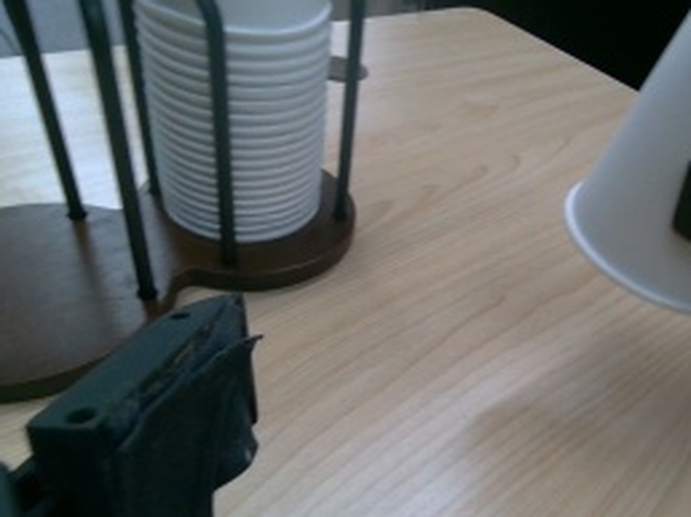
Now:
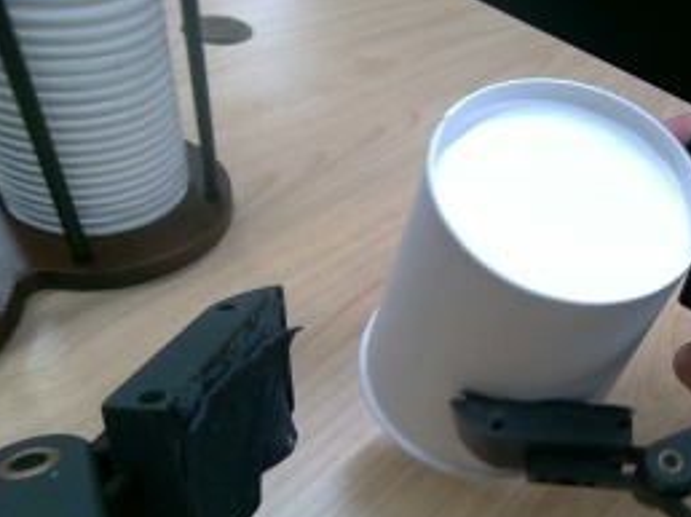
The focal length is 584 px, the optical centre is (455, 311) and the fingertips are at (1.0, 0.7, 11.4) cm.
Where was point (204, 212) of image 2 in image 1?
[332, 230]
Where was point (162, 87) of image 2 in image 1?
[318, 114]
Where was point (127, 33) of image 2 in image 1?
[304, 67]
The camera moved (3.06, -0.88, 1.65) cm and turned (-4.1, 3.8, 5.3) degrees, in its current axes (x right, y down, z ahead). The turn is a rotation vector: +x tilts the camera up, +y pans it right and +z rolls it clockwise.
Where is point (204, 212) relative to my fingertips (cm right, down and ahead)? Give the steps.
Match in image 1: (332, 230)
Lens distortion: small
Without the rotation = (332, 230) rotated by (4.1, -3.8, -5.3) degrees = (280, 199)
Disparity in x = 280 - 204 = 76 px
Pixels from centre = 280 - 455 = -175 px
Depth = (focal length * move right - pixels from centre * move ahead) / disparity = (584 * 3.06 - (-175) * 1.65) / 76 = (1787.04 - (-288.75)) / 76 = 2075.79 / 76 = 27.3 cm
Right of the camera = (x - centre x) * depth / focal length = (204 - 455) * 27.3 / 584 = -11.7 cm
Down from the camera = (y - centre y) * depth / focal length = (212 - 311) * 27.3 / 584 = -4.6 cm
Offset = (right, down, depth) - fingertips = (-11.7, -4.6, 27.3) - (1.0, 0.7, 11.4) = (-12.7, -5.3, 15.9) cm
Between the fingers? no
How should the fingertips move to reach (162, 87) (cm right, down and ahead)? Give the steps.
Match in image 1: (318, 114)
Lens distortion: small
Without the rotation = (318, 114) rotated by (4.1, -3.8, -5.3) degrees = (252, 78)
Disparity in x = 252 - 162 = 90 px
Pixels from centre = 252 - 455 = -203 px
Depth = (focal length * move right - pixels from centre * move ahead) / disparity = (584 * 3.06 - (-203) * 1.65) / 90 = (1787.04 - (-334.95)) / 90 = 2121.99 / 90 = 23.6 cm
Right of the camera ≈ -12.0 cm
Down from the camera ≈ -9.2 cm
Offset = (right, down, depth) - fingertips = (-12.0, -9.2, 23.6) - (1.0, 0.7, 11.4) = (-13.0, -9.9, 12.2) cm
Between the fingers? no
